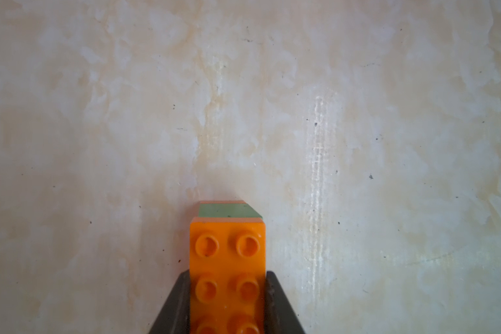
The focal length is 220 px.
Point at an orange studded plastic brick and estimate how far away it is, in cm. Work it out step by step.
Position in the image: (226, 250)
Edges: (191, 286), (264, 286)
Size in the image = 264 − 191 = 73 px
Actual size ≈ 2.8 cm
Depth = focal length × actual size / size in the image = 220 × 2.8 / 73 = 8.4 cm
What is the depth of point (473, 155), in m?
0.166
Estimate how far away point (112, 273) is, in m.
0.146
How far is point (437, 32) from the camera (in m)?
0.167
